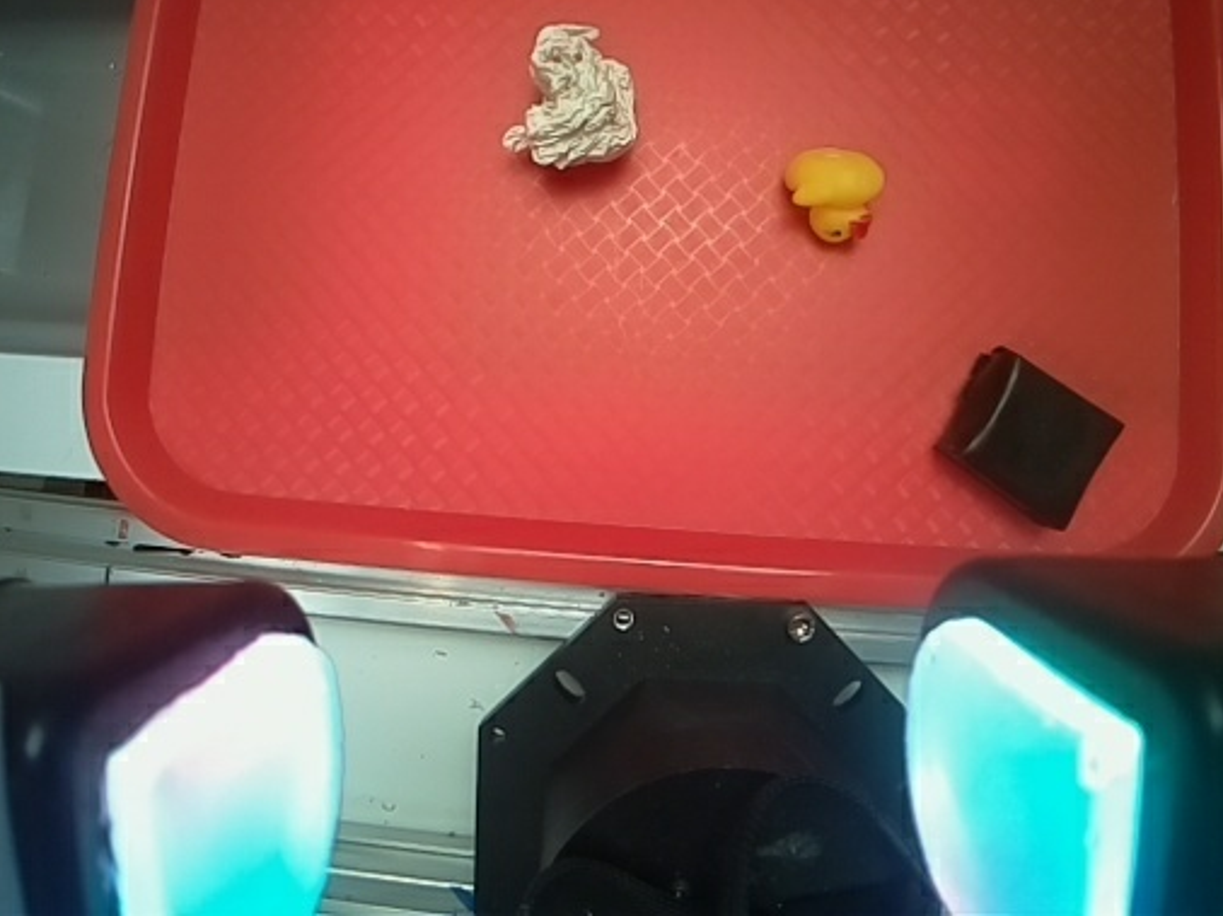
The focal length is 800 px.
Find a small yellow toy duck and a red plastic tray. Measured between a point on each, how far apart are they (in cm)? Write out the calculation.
Small yellow toy duck: pixel (837, 192), depth ≈ 27.4 cm
Red plastic tray: pixel (656, 479), depth ≈ 27.9 cm
Difference across the image ≈ 11.8 cm
Depth difference = 27.9 − 27.4 = 0.5 cm
Total distance = √(difference across the image² + depth difference²) = √(11.8² + 0.5²) = 11.8 cm
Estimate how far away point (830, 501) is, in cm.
27.8
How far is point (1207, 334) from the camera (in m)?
0.274
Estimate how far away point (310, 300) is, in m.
0.288
